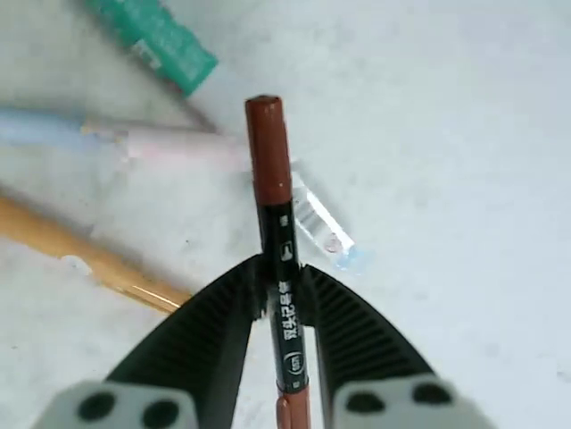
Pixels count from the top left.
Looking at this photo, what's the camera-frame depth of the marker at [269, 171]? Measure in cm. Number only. 11.4
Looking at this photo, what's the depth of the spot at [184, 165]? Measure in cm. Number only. 18.1
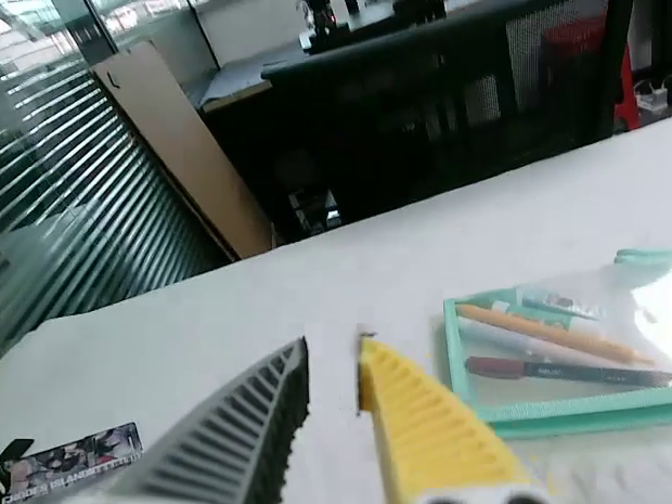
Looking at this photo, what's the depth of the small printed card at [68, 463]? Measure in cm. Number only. 40.3
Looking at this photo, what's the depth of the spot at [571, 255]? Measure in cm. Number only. 43.3
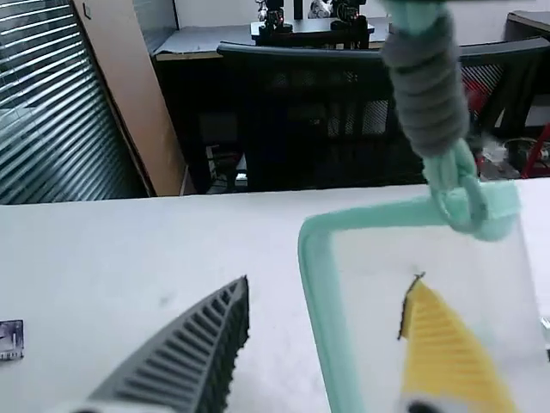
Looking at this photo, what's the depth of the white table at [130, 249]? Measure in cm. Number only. 46.7
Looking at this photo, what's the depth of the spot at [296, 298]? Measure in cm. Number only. 39.5
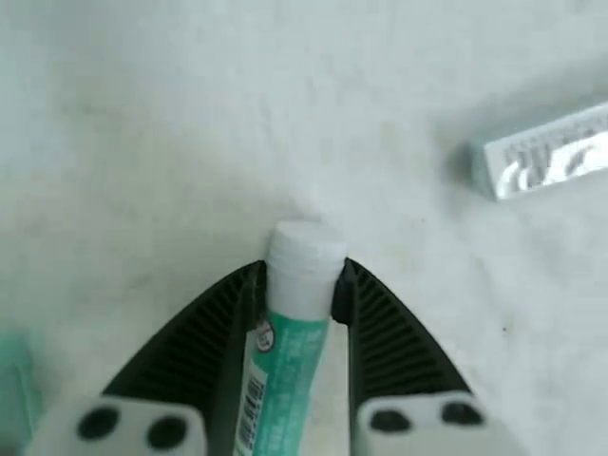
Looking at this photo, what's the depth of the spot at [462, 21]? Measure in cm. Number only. 12.1
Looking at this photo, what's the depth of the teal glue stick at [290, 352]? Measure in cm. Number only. 12.8
